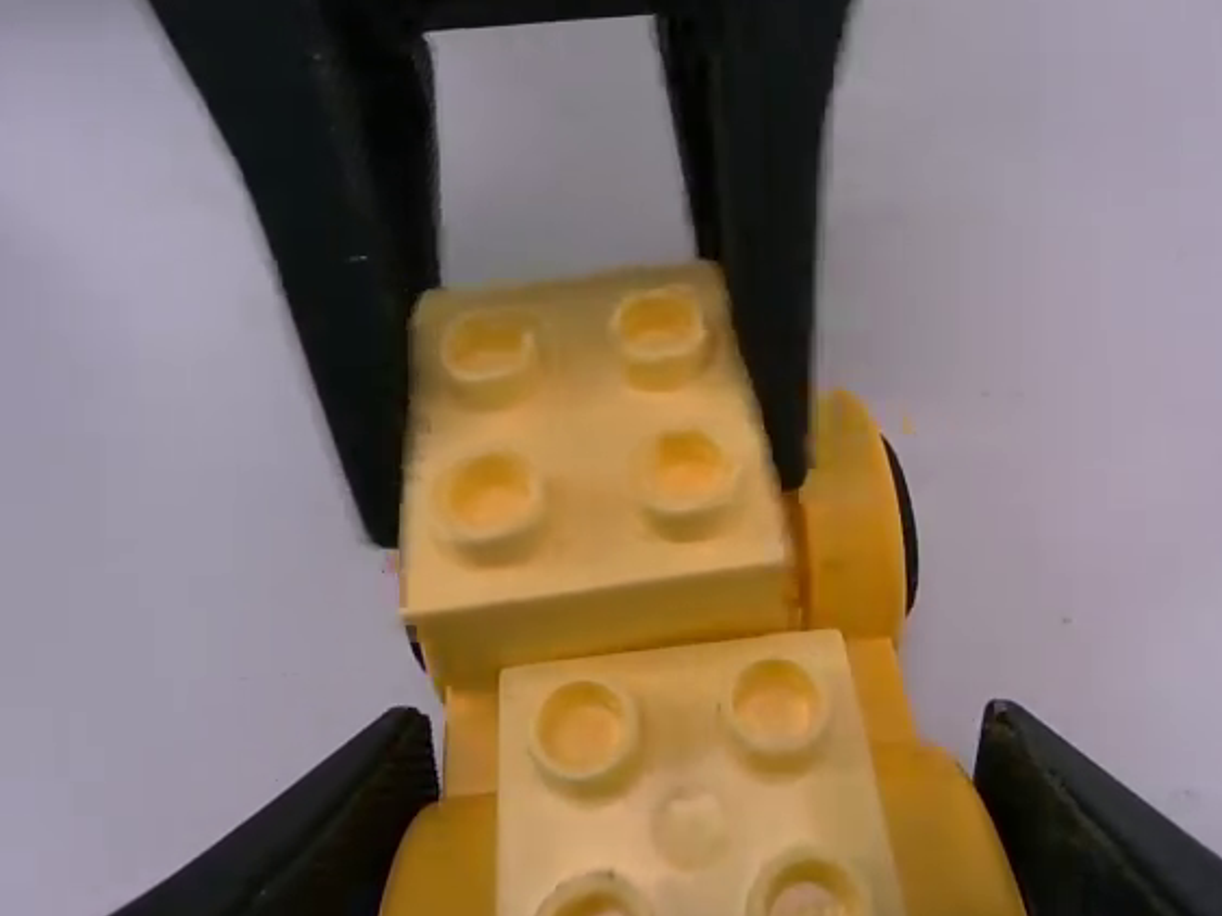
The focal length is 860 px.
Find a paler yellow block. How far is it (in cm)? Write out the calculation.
Pixel: (686, 791)
Edges: (498, 793), (877, 793)
Apparent size = 877 - 498 = 379 px
Actual size: about 3.0 cm
Distance from the camera = focal length * actual size / apparent size = 860 * 3.0 / 379 = 6.8 cm
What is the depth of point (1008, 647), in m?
0.117
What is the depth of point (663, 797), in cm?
6.7
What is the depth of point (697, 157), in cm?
10.2
